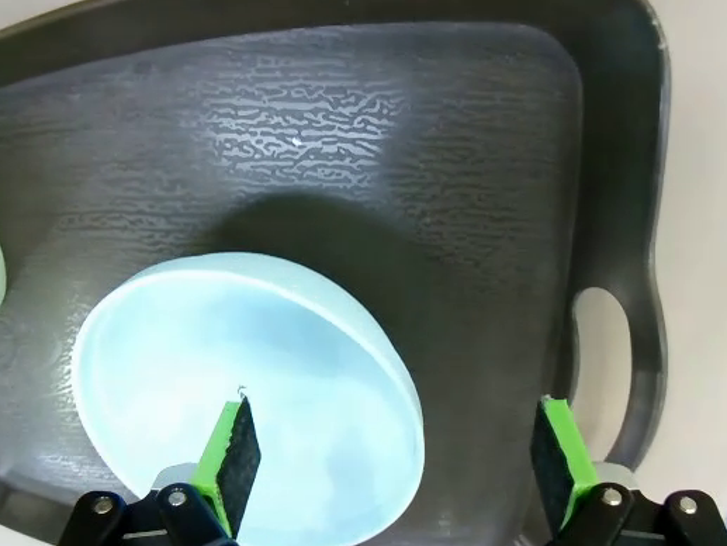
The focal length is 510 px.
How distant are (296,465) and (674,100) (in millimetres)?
178

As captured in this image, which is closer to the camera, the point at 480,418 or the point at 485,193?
the point at 485,193

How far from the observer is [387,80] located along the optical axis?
5.76 inches

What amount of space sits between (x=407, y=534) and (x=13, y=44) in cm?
27.2

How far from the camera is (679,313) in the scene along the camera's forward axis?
17.1 centimetres

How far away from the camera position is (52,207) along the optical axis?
0.585ft

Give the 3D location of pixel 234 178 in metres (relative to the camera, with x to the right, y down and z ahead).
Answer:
(-0.043, -0.032, 0.165)

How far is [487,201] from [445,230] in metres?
0.017

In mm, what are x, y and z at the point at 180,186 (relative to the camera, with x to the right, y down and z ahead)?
(-64, -30, 168)

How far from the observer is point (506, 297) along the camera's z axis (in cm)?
17.4

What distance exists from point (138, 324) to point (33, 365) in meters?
0.122

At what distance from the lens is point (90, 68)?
153 mm

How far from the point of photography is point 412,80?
146mm

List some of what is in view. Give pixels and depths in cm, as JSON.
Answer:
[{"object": "bare dark tray", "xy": [397, 109], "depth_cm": 14.9}, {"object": "light blue bowl", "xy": [319, 420], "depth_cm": 16.3}]

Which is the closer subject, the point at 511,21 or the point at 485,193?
the point at 511,21

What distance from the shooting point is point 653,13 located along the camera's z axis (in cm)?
10.6

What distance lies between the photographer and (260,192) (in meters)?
0.166

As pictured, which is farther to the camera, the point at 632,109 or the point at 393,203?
the point at 393,203
